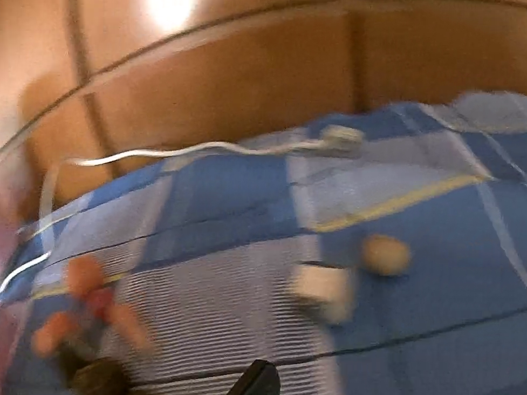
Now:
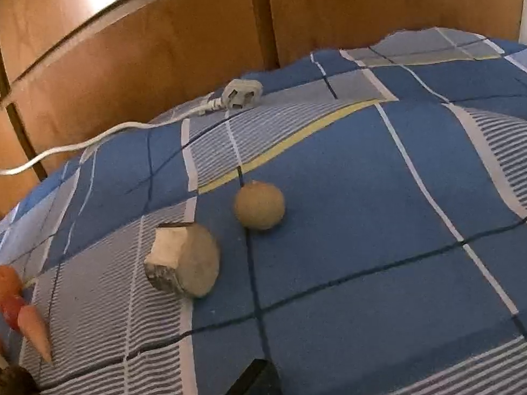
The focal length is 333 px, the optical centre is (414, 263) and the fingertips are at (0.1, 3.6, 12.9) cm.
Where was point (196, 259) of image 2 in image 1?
[342, 296]
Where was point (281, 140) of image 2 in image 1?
[393, 198]
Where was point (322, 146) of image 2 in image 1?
[433, 211]
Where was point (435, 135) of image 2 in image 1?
[521, 212]
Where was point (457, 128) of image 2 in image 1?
out of view
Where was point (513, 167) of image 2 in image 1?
out of view
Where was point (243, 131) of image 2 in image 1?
[353, 181]
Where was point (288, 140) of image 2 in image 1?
[401, 199]
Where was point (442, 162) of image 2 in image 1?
[525, 236]
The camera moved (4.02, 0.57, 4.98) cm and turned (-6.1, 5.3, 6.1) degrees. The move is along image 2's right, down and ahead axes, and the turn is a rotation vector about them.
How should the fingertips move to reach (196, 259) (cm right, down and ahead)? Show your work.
In image 1: (342, 296)
Lens distortion: too large to triangulate
Depth by eye ≈ 12.1 cm
Right of the camera ≈ -9.4 cm
Down from the camera ≈ -0.2 cm
Offset = (right, down, depth) − fingertips = (-9.4, -0.2, 12.1) − (0.1, 3.6, 12.9) = (-9.5, -3.8, -0.8) cm
Would closing now pinch that exact spot? no
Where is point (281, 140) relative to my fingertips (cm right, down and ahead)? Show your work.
In image 1: (393, 198)
Lens distortion: too large to triangulate
Depth by eye ≈ 18.6 cm
Right of the camera ≈ -8.4 cm
Down from the camera ≈ -7.7 cm
Offset = (right, down, depth) − fingertips = (-8.4, -7.7, 18.6) − (0.1, 3.6, 12.9) = (-8.5, -11.3, 5.7) cm
Would closing now pinch that exact spot? no
